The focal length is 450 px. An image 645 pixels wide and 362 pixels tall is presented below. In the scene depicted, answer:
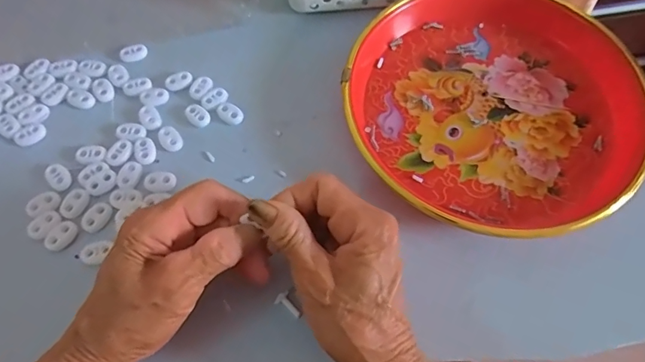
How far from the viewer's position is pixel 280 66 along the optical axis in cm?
37.3

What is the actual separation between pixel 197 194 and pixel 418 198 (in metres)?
0.156

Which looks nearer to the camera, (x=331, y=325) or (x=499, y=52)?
(x=331, y=325)

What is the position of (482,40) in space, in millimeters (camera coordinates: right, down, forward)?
(136, -119, 383)

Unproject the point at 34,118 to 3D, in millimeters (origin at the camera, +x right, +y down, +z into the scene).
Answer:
(-223, -48, 349)

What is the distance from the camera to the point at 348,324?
22.8cm

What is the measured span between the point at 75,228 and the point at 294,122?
17.3 cm

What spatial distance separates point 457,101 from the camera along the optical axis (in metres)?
0.358

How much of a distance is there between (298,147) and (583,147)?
0.215 m

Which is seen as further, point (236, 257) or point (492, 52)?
point (492, 52)

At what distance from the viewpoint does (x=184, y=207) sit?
0.822 feet

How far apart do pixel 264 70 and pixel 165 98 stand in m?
0.083

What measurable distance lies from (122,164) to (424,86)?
0.794 ft

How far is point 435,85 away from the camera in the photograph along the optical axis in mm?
365

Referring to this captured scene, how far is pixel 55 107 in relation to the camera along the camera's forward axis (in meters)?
0.356

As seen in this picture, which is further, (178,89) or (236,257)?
(178,89)

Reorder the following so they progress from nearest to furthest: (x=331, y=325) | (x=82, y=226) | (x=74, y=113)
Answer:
(x=331, y=325) < (x=82, y=226) < (x=74, y=113)

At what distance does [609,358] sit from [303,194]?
1121mm

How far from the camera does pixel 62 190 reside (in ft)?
1.066

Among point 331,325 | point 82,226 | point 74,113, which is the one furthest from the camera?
point 74,113

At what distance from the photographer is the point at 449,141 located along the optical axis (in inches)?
13.49

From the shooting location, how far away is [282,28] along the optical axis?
1.287 ft

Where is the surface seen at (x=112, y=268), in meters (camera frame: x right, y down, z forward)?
(-0.111, 0.046, 0.238)
